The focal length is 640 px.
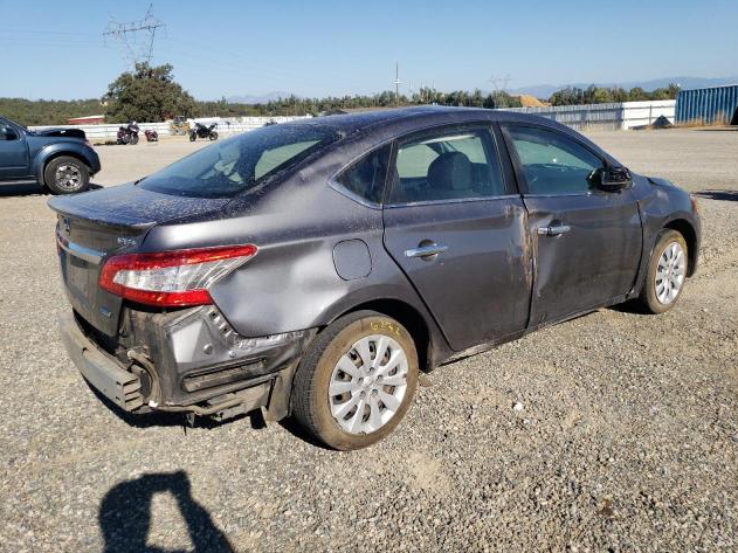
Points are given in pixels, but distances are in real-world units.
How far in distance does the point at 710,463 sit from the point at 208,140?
3833 centimetres

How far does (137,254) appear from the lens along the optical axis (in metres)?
2.79

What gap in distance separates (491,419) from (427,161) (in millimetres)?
1524

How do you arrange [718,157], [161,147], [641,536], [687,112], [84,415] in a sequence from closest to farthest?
[641,536] < [84,415] < [718,157] < [161,147] < [687,112]

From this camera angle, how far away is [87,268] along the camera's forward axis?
3187mm

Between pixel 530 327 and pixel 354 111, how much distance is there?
1.85 meters

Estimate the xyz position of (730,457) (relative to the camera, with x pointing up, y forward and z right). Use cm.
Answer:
(-90, 316, 178)

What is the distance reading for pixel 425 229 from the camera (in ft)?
11.2

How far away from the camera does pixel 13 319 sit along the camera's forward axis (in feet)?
17.9

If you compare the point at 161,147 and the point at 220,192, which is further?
the point at 161,147

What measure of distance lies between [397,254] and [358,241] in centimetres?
23

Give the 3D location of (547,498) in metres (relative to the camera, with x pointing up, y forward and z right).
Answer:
(-1.00, 2.89, 0.81)

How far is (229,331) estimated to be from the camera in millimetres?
2835

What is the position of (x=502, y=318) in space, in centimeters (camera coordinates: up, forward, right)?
(-25, 384, 80)

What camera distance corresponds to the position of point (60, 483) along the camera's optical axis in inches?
121

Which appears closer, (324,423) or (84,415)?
(324,423)

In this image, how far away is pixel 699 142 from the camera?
81.8 ft

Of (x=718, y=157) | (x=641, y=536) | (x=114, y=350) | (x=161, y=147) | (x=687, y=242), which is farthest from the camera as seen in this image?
(x=161, y=147)

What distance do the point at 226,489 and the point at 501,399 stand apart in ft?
5.61

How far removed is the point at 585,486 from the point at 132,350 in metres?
2.17

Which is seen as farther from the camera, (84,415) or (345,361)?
(84,415)

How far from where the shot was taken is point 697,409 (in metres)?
3.64

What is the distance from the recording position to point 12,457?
3.31m
